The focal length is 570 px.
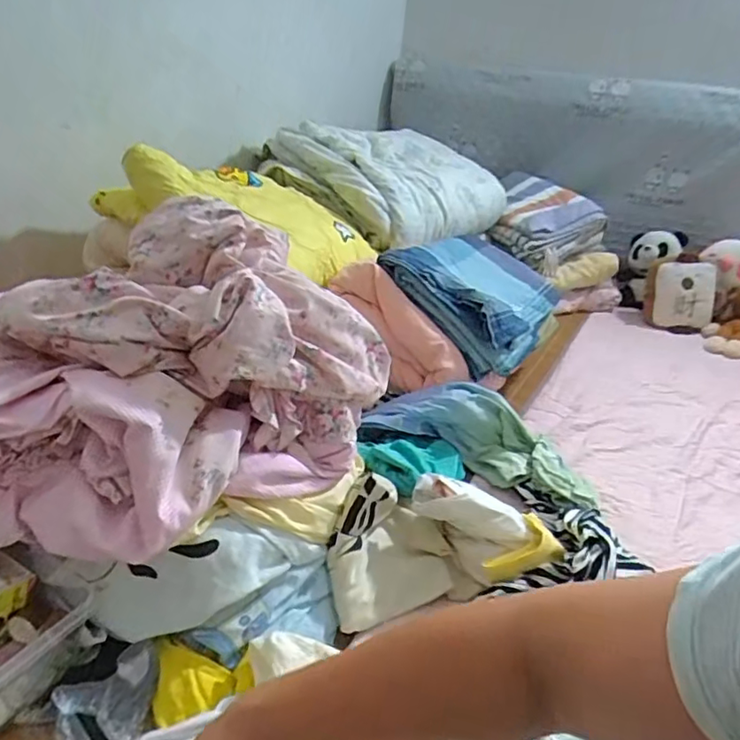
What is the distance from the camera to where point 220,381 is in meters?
0.560

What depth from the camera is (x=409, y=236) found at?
124.1 centimetres

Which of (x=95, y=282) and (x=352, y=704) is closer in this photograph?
(x=352, y=704)

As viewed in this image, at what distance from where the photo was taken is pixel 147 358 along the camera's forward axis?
573mm

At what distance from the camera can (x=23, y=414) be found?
529 millimetres

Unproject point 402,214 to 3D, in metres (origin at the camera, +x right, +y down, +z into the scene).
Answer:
(0.068, -0.326, 1.199)

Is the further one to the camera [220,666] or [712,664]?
[220,666]

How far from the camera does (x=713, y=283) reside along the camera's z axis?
1.575 meters

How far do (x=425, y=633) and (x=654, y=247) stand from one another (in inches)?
65.20

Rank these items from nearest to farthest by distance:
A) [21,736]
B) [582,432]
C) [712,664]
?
[712,664] < [21,736] < [582,432]

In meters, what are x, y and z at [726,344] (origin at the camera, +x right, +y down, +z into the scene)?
(0.944, -0.067, 1.517)

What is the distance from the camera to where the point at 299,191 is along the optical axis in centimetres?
117.6

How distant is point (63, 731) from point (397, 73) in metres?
1.827

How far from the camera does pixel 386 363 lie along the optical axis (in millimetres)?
739

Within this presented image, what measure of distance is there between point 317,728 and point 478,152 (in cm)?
191.7

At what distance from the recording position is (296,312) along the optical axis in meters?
0.614

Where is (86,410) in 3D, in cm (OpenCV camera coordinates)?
(-25.5, 3.6, 51.4)

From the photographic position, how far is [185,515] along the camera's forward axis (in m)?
0.523

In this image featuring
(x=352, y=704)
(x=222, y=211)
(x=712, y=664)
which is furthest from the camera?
(x=222, y=211)

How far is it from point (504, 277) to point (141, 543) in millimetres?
879

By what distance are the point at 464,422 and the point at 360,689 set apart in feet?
1.884

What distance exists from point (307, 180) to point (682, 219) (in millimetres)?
1158

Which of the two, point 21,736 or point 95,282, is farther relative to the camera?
point 95,282
